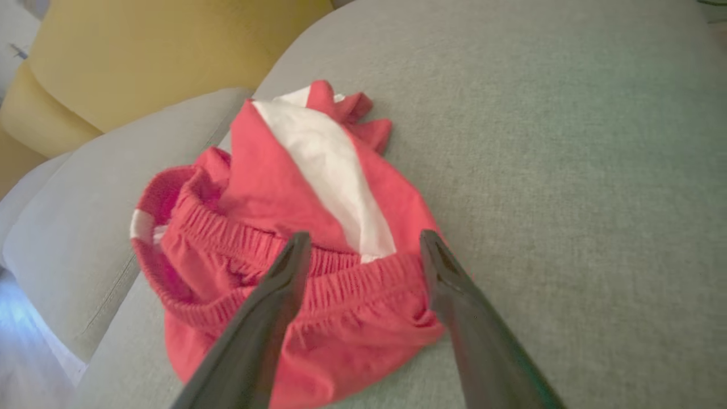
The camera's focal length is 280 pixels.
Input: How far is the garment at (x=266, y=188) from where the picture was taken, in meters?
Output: Roughly 0.140 m
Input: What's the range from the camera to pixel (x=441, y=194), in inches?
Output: Roughly 6.2 in
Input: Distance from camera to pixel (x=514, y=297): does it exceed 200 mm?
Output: No
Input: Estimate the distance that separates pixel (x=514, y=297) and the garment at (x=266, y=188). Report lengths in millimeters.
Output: Roughly 126 mm
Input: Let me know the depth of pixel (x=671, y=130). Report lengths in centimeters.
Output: Roughly 13.2 cm
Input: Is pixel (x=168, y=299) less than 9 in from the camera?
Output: Yes
